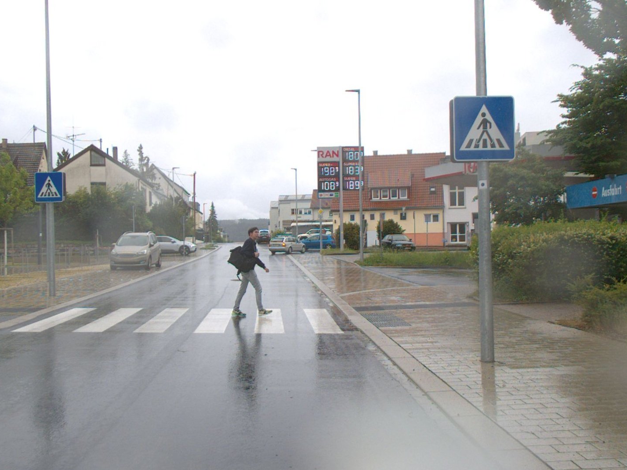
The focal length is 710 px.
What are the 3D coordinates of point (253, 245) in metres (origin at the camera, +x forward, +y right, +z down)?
(14.17, -1.21, 0.19)

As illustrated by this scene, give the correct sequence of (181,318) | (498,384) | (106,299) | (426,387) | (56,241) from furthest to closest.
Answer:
(56,241) → (106,299) → (181,318) → (498,384) → (426,387)

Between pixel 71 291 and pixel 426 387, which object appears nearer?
pixel 426 387

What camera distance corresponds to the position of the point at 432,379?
332 inches

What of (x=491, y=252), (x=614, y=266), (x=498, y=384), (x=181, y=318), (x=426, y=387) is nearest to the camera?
(x=426, y=387)

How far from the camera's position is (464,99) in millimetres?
8649

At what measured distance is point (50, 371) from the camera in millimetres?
18169

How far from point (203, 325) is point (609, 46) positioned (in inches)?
304

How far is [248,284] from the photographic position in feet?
47.1

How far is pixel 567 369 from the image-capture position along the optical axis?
26.4 ft

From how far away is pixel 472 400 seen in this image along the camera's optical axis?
21.9 ft

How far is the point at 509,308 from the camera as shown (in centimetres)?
1424

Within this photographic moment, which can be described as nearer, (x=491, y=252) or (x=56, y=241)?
(x=491, y=252)

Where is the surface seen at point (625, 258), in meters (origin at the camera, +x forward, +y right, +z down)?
(15.57, 6.71, 0.49)

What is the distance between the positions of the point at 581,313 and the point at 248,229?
631 cm

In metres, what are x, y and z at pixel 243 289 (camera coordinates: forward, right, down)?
(14.24, -1.42, 1.04)

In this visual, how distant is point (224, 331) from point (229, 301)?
533 cm

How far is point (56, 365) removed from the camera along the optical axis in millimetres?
18153

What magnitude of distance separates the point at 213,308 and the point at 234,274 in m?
1.59

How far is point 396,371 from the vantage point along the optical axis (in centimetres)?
844

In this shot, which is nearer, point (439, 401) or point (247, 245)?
point (439, 401)

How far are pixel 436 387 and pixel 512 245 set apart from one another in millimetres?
8598

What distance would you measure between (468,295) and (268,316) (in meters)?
5.42
